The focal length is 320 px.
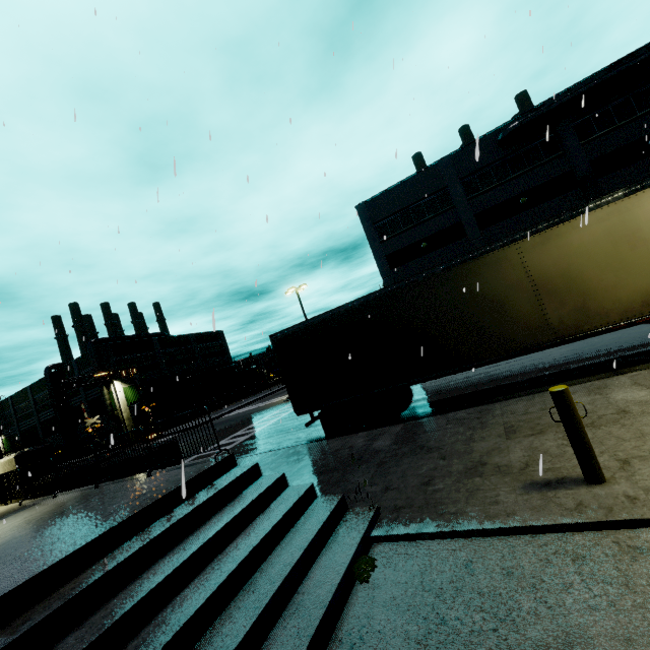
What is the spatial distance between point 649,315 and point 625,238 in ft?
5.60

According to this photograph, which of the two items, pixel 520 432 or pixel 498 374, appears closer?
pixel 520 432

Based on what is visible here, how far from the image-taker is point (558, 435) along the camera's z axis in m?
5.44

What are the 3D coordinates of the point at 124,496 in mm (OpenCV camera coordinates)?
(-3484, 2972, 5645)

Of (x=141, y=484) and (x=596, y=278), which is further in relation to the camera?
(x=596, y=278)

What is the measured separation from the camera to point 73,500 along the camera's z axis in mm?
7012

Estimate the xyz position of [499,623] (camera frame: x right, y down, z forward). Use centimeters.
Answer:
(149, 256, 279)

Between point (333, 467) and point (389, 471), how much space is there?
1.74 meters

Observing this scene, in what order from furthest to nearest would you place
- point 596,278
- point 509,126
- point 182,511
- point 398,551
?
point 509,126
point 596,278
point 182,511
point 398,551

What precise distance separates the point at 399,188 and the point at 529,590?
3071 centimetres

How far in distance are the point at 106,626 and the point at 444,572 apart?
336 centimetres

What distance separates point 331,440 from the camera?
33.0ft

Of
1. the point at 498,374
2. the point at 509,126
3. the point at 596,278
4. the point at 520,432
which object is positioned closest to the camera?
the point at 520,432

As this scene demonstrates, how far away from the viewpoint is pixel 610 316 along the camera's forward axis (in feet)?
23.4

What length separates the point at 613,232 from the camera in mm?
7004

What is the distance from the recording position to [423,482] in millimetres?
5434

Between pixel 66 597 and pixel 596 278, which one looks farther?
pixel 596 278

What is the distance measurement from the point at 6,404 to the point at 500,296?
286ft

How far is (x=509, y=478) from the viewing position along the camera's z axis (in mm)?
4676

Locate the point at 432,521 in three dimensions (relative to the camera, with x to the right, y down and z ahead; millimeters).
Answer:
(1426, 2615, 4324)

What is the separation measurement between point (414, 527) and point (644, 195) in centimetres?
803

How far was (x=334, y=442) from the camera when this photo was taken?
9711 millimetres

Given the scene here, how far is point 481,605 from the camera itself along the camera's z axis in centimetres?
300
